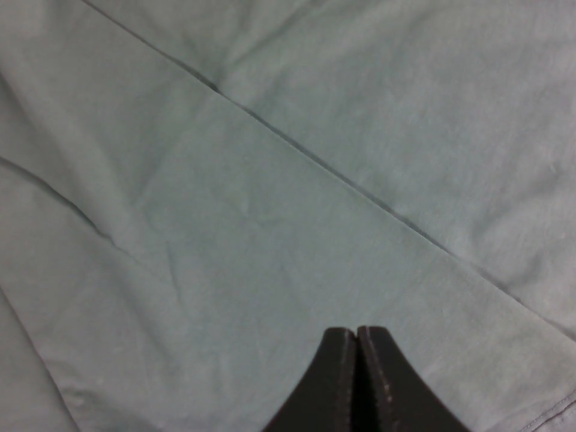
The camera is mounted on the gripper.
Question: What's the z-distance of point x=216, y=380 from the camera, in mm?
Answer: That's 287 mm.

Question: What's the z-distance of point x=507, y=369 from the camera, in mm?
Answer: That's 264 mm.

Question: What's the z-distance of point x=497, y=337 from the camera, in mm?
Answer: That's 267 mm.

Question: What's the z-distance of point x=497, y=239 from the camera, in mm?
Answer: That's 276 mm.

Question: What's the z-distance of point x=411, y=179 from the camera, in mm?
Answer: That's 286 mm.

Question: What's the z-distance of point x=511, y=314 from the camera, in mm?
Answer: That's 268 mm.

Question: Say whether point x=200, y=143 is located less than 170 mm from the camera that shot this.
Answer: no

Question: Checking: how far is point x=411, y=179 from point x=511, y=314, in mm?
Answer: The distance is about 86 mm.

